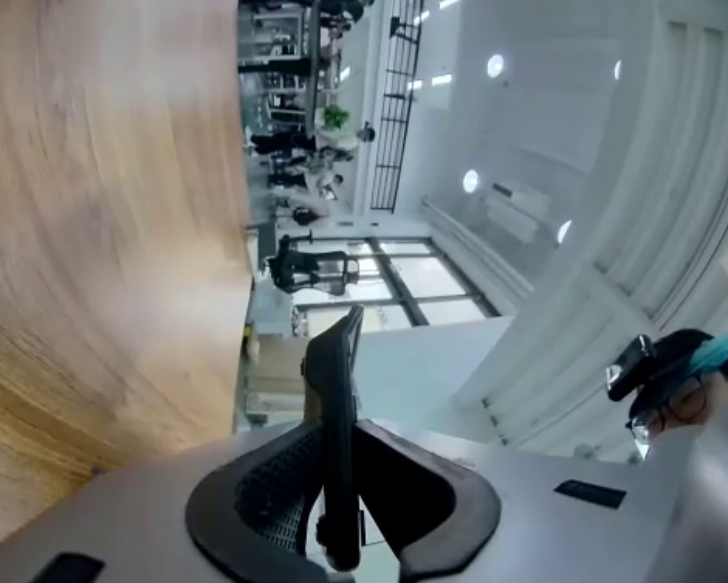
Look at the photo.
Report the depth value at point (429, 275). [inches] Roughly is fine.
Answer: roughly 210 in
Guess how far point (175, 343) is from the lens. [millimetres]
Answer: roughly 220 mm
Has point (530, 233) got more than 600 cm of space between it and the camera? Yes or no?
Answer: no
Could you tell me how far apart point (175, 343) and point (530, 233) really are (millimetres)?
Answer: roughly 5608 mm
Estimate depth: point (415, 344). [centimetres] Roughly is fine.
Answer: roughly 322 cm
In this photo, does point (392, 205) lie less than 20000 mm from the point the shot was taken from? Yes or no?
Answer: yes
